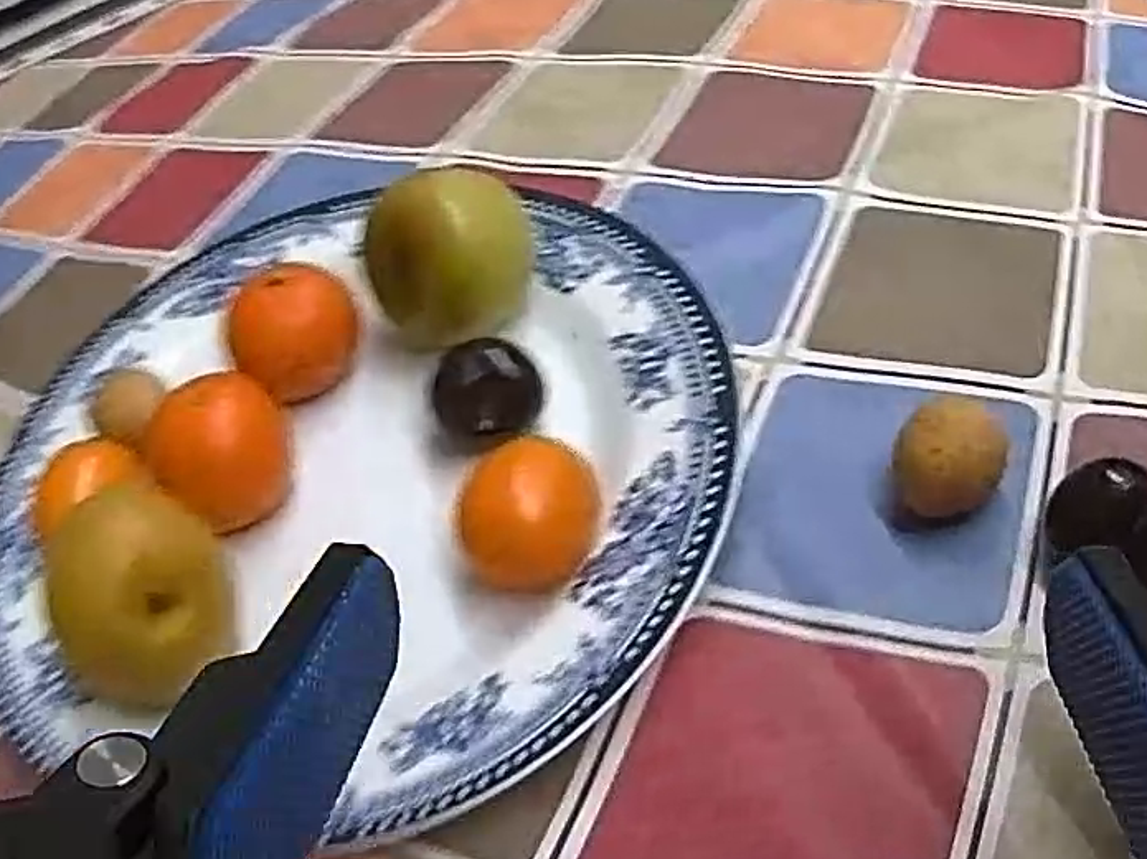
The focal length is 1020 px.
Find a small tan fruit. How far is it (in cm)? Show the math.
Location: (948, 455)
Opposite edges: (950, 396), (950, 520)
Size in pixels = 520 - 396 = 124 px
True size: about 2.7 cm
Depth = focal length * true size / size in pixels = 1020 * 2.7 / 124 = 22.2 cm
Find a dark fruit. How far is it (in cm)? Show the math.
Location: (481, 389)
Opposite edges: (431, 404), (540, 377)
Size in pixels = sqrt((540 - 431)^2 + (404 - 377)^2) = 112 px
True size: about 2.8 cm
Depth = focal length * true size / size in pixels = 1020 * 2.8 / 112 = 25.5 cm
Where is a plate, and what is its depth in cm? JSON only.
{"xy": [499, 680], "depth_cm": 19.2}
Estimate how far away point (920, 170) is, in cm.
32.6
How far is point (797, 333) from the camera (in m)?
0.274
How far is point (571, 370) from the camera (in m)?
0.265
